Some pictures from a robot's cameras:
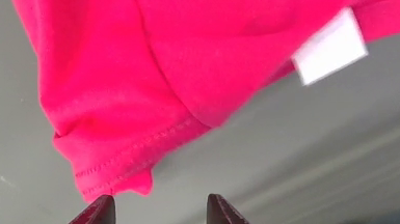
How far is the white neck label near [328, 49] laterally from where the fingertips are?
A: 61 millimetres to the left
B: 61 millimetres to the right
B
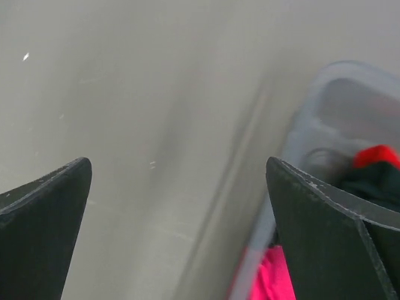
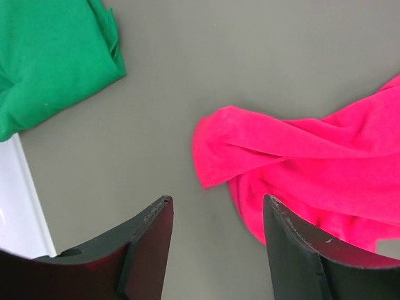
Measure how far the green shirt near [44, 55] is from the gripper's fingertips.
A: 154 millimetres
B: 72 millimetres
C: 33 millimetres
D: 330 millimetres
D
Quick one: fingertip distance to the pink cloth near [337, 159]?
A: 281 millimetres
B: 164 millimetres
B
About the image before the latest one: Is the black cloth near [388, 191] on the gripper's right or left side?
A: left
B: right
B
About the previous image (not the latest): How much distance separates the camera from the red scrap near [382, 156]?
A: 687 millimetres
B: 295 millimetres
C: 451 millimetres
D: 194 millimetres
B
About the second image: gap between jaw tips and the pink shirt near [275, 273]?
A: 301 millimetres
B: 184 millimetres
B
